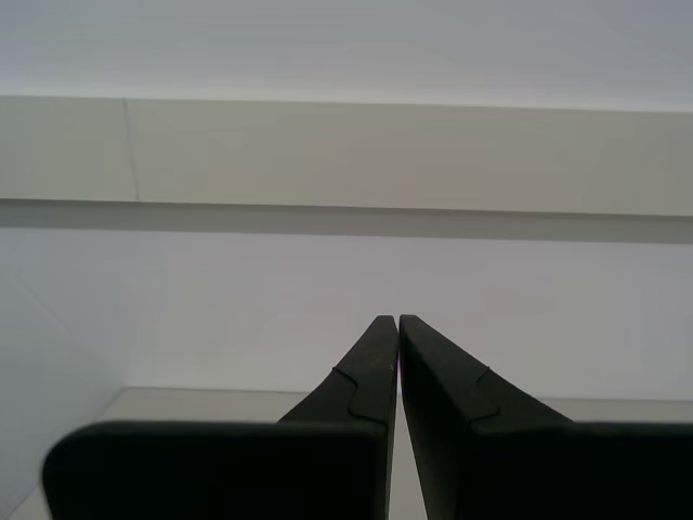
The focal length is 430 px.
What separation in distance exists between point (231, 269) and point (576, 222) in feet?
1.446

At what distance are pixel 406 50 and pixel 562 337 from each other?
0.423 meters

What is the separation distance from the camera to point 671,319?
1.877 ft

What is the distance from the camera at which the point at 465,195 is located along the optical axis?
1.600 feet

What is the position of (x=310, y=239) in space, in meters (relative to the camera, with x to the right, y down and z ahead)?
(-0.057, -0.029, 0.534)

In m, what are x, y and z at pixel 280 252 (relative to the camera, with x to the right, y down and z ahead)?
(-0.095, -0.012, 0.539)

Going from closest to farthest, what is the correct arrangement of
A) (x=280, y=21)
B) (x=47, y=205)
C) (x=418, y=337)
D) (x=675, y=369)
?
(x=418, y=337) < (x=280, y=21) < (x=47, y=205) < (x=675, y=369)

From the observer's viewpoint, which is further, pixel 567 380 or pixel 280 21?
pixel 567 380

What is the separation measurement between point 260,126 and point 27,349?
0.456m

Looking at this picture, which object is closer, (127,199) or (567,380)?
(127,199)

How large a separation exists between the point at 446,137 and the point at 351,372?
433 millimetres

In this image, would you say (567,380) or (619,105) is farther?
(567,380)

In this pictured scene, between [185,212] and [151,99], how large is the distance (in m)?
0.134

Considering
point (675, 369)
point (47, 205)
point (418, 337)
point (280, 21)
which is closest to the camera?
point (418, 337)

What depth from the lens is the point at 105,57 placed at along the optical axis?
0.449 m

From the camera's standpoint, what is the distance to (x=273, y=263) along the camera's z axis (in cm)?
54.4

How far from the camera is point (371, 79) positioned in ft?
1.502

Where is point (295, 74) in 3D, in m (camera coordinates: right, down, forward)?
(-0.065, -0.203, 0.455)

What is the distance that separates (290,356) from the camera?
59.1 cm

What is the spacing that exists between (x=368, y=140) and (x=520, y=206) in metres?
0.192

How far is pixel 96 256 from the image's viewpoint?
0.536 metres

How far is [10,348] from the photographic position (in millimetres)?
576

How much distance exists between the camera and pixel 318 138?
0.463 m
